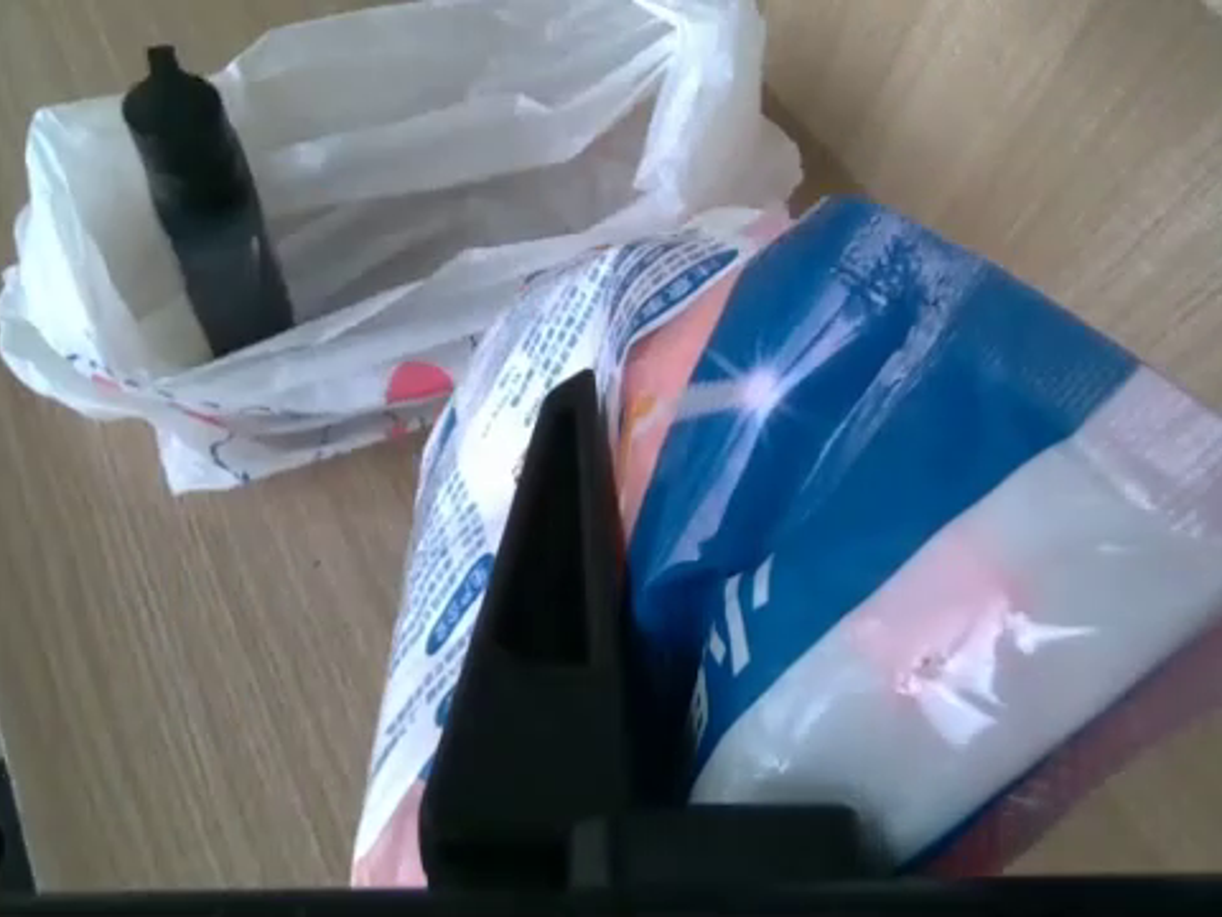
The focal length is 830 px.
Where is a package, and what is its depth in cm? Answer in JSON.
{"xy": [484, 136], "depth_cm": 43.4}
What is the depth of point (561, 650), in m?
0.085
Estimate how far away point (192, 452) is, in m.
0.335
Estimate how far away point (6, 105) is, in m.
0.440
